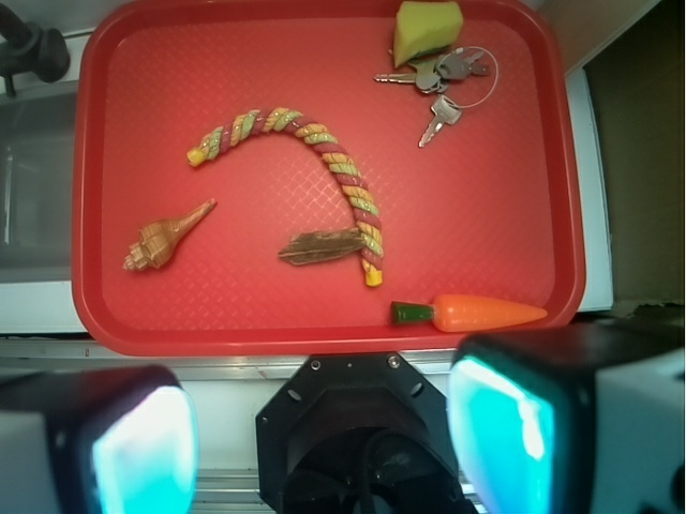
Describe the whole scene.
A red tray with a few scattered objects, including keys, a spiral shell and an orange toy carrot, sits on a white surface. Two dark gripper fingers with glowing cyan pads reach in from the bottom of the view. A grey basin with a dark tap is at the left, and a brown area is at the right.
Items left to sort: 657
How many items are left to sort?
There are 657 items left to sort.
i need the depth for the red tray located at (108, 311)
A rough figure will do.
I'd say 276 mm.
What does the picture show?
A red tray seen from above holds a shell, a twisted rope-like item, a piece of wood or bark, a toy carrot, keys and a yellow-green block.
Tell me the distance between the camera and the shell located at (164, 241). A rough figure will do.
Roughly 259 mm from the viewpoint.
